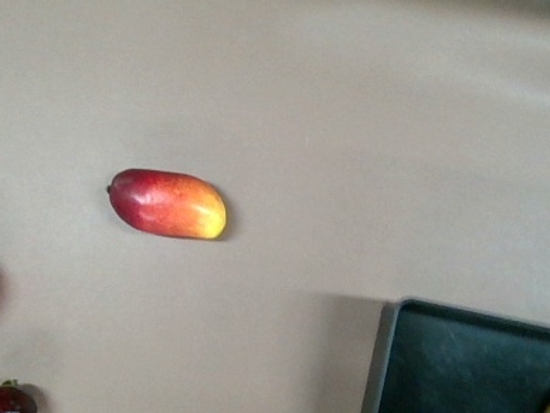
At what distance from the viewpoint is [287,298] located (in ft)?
1.89

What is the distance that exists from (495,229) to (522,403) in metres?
0.18

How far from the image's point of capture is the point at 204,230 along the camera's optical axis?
1.786 feet

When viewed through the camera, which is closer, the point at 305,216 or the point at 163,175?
the point at 163,175

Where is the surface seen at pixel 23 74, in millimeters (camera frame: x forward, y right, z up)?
(602, -276, 144)

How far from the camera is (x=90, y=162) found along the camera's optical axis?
59.1 centimetres

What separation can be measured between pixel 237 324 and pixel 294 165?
17.8 centimetres

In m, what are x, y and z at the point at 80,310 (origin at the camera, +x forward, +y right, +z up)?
(0.578, -0.211, -0.112)

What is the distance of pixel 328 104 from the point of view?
23.38 inches

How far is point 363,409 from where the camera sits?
0.54 meters

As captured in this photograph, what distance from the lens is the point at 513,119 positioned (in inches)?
23.19

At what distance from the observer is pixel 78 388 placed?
57.1 cm

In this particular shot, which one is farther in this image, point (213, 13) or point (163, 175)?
point (213, 13)

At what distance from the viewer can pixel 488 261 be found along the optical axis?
577 millimetres

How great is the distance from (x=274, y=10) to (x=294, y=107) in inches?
4.17

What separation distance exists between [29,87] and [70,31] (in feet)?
0.25

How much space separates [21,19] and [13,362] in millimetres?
376

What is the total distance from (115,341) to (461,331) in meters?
0.36

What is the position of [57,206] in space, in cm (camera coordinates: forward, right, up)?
(58.8, -23.6, 0.0)

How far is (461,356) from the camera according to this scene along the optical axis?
1.858ft
